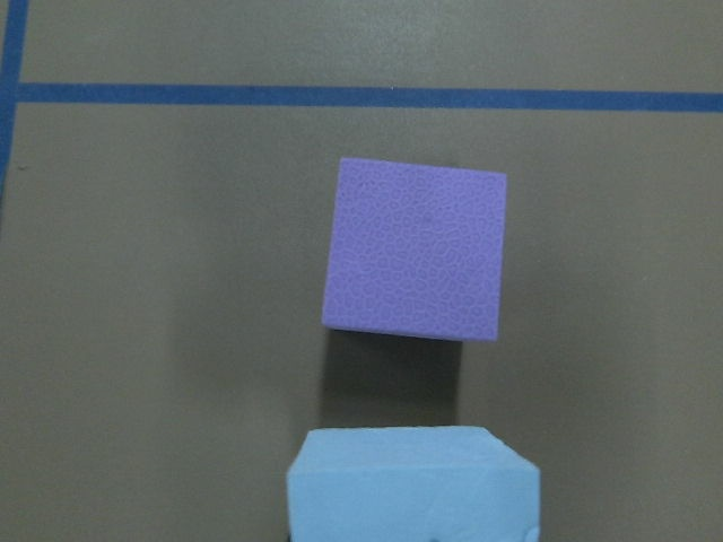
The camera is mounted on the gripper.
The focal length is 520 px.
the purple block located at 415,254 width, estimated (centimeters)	6.0
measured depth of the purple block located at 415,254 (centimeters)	18.3
